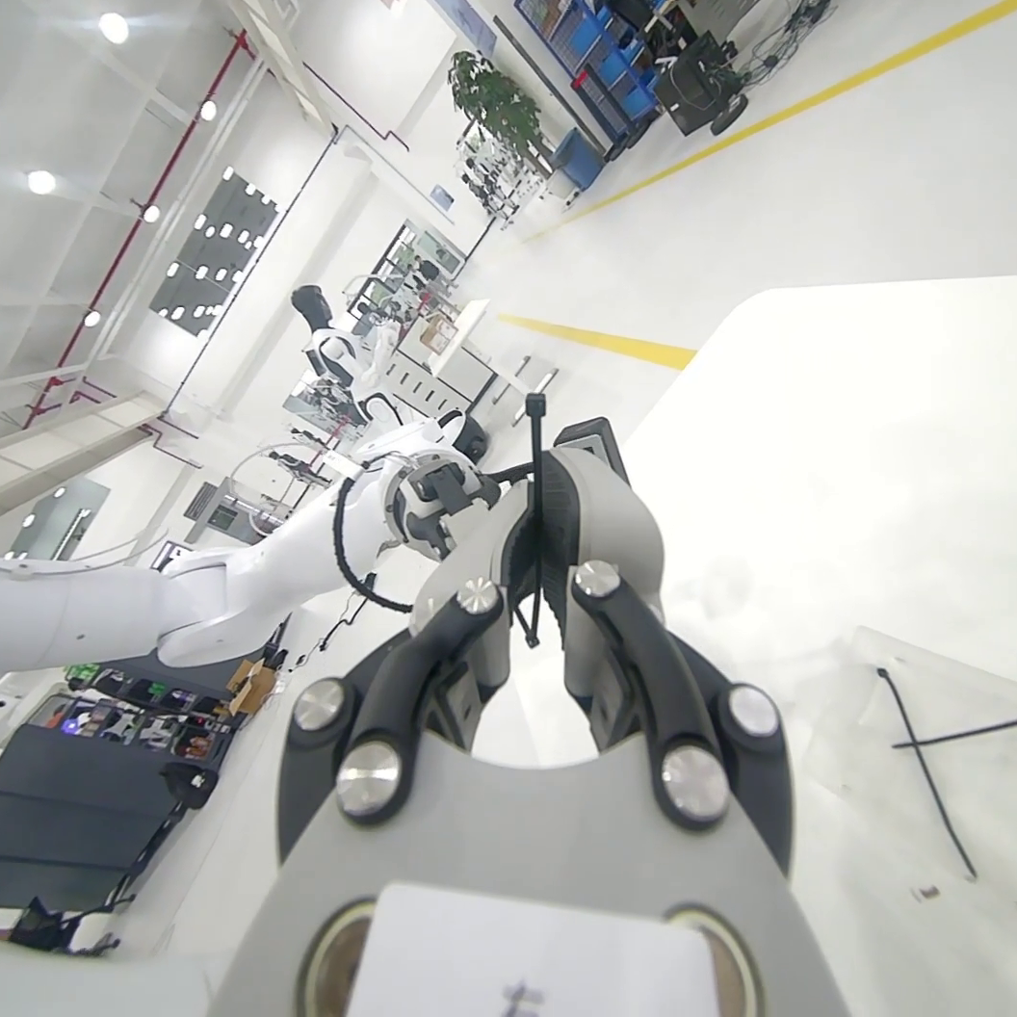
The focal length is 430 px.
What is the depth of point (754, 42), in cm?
294.8
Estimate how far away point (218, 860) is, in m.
2.944
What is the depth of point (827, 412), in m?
0.401
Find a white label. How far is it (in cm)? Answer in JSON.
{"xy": [442, 951], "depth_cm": 4.4}
